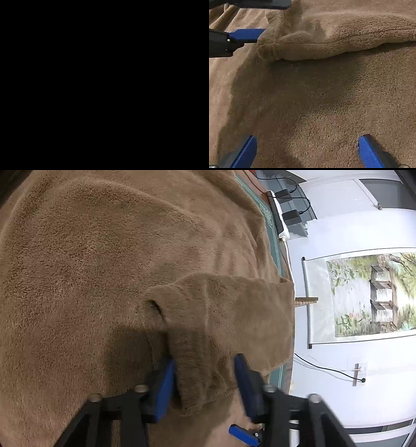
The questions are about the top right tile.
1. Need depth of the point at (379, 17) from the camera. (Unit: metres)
Roughly 0.140 m from the viewpoint.
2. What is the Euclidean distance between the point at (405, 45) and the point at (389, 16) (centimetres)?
About 3.3 cm, straight-line.
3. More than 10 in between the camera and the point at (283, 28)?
no
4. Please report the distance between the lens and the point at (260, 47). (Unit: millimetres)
Close to 164 mm.
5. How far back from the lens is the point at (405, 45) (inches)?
Roughly 4.8 in.
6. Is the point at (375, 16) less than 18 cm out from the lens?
yes
